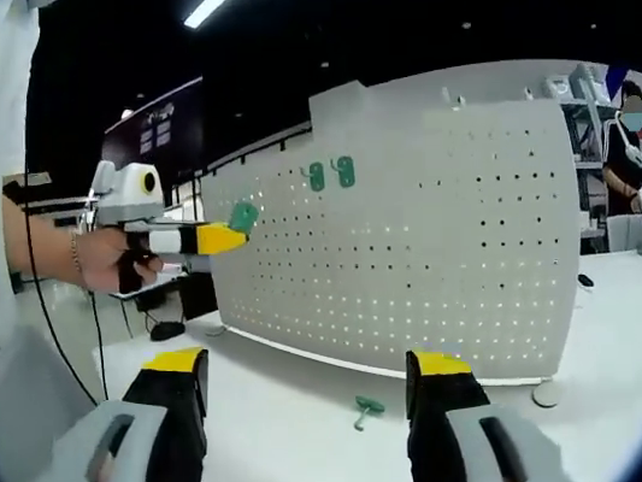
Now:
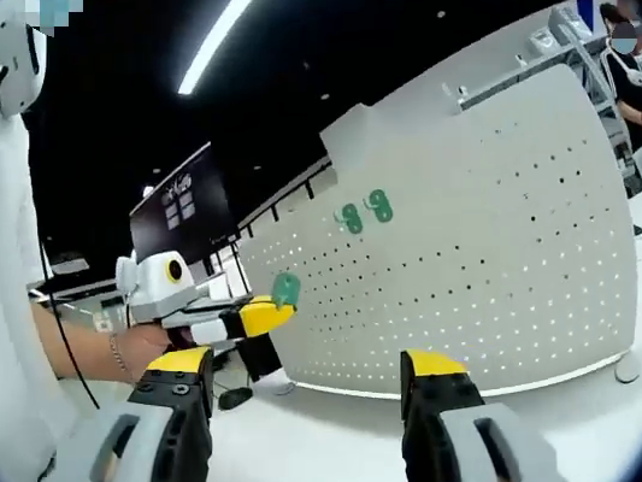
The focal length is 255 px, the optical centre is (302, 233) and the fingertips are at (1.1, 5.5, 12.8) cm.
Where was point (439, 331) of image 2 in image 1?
[371, 302]
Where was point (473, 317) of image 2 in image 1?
[406, 297]
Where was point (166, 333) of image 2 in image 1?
[126, 238]
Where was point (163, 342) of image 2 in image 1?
[121, 247]
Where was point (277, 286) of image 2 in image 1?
[236, 214]
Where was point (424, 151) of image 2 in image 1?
[400, 134]
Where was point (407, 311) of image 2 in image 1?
[347, 276]
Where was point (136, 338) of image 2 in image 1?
[97, 240]
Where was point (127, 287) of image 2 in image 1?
[102, 187]
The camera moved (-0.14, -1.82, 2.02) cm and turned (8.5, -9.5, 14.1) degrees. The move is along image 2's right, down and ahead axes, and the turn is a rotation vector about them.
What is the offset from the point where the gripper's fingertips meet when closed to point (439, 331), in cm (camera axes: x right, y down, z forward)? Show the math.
Match in image 1: (371, 302)
Lens distortion: too large to triangulate
Depth ≈ 29.3 cm
Right of the camera ≈ 18.5 cm
Down from the camera ≈ 13.4 cm
Offset = (right, down, depth) − fingertips = (18.5, 13.4, 29.3) − (1.1, 5.5, 12.8) = (17.4, 7.9, 16.5) cm
Would the fingertips close on that exact spot? no
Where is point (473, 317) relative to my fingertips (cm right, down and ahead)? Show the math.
Match in image 1: (406, 297)
Lens distortion: too large to triangulate
Depth ≈ 25.6 cm
Right of the camera ≈ 21.5 cm
Down from the camera ≈ 10.6 cm
Offset = (right, down, depth) − fingertips = (21.5, 10.6, 25.6) − (1.1, 5.5, 12.8) = (20.4, 5.1, 12.8) cm
Would the fingertips close on that exact spot? no
